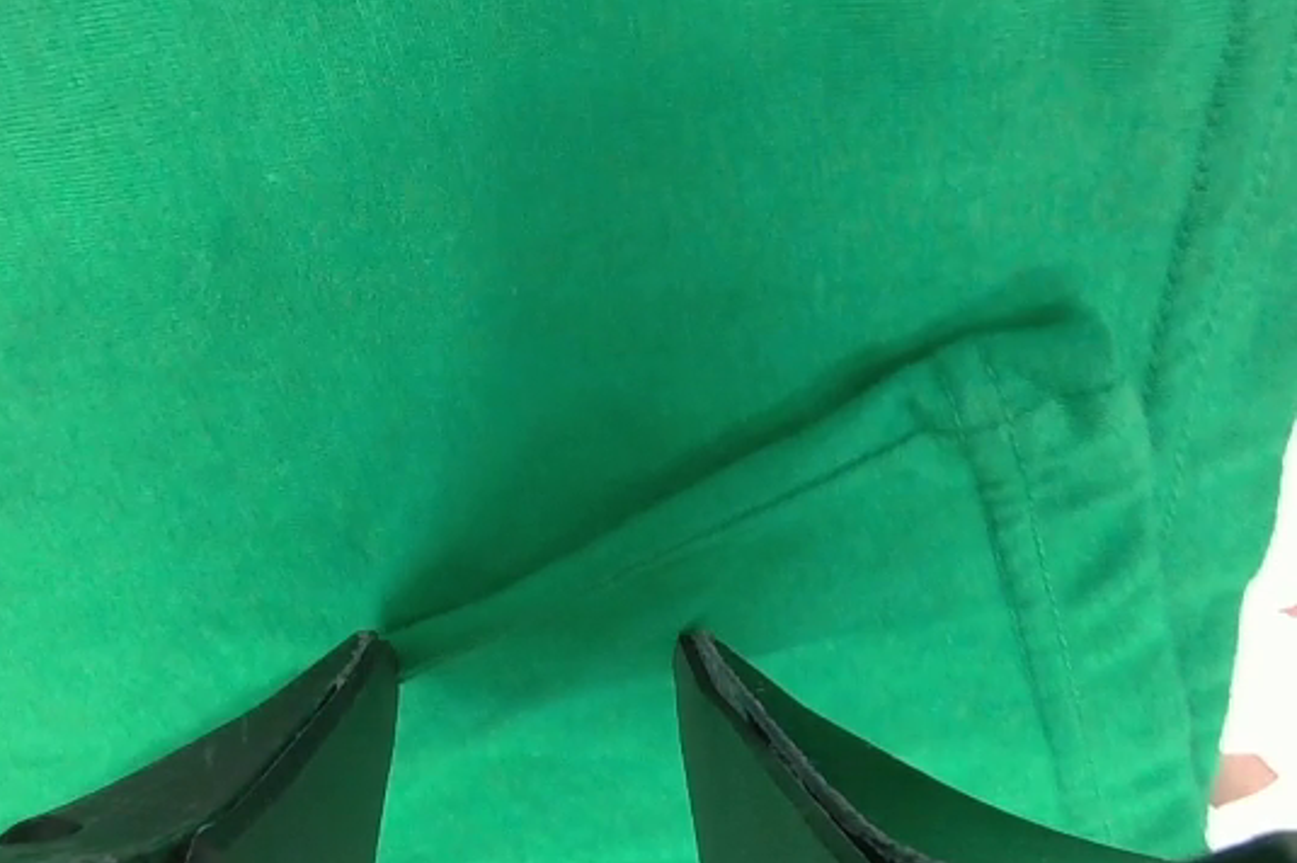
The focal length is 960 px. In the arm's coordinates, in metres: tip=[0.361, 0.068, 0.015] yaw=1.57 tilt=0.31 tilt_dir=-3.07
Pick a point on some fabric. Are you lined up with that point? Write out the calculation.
Fabric: pixel (546, 306)
Going straight down, the gripper lands at: (532, 634)
Offset right in the image ≈ 0.002 m
Offset up in the image ≈ 0.055 m
Image right, in the arm's axes = (cos(yaw), sin(yaw)) = (cos(1.57), sin(1.57)) = (0.001, 1.000)
Image up, in the arm's axes = (-sin(yaw), cos(yaw)) = (-1.000, 0.001)
Move = offset right × image right + offset up × image up = 0.002 × (0.001, 1.000) + 0.055 × (-1.000, 0.001) = (-0.055, 0.002) m
New position = tip + move = (0.361, 0.068) + (-0.055, 0.002) = (0.306, 0.070) m
Length of the move = √((-0.055)² + 0.002²) = 0.055 m
Lined up (within 0.02 m)? 0.055 ≥ 0.02, so no
